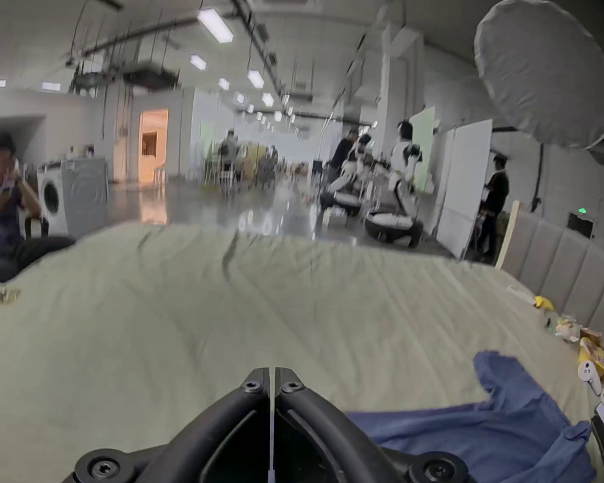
Question: what is distance of the point at 446,261 to the camera
Answer: about 96.7 cm

Question: Which sits further from the lens, the point at 73,302 or the point at 138,372?
Answer: the point at 73,302

Question: In the actual world, the point at 446,261 is how far from the point at 95,146?
Answer: about 813.6 cm

Question: Which sits closer to the camera, the point at 219,208 or the point at 95,146, in this frame?
Answer: the point at 219,208

Question: Work out how far the point at 95,428 is from the camera's viewpoint.
Answer: about 14.6 cm

Question: Now find how far the point at 203,379 is from the point at 73,302.
Answer: about 35.9 cm

Question: Please tell me the depth of the point at 203,379 as seen from the camera.
Answer: about 26.8 cm

Question: Based on this photo, what's the distance between the point at 219,208 and the point at 138,372?
Answer: about 380.0 cm

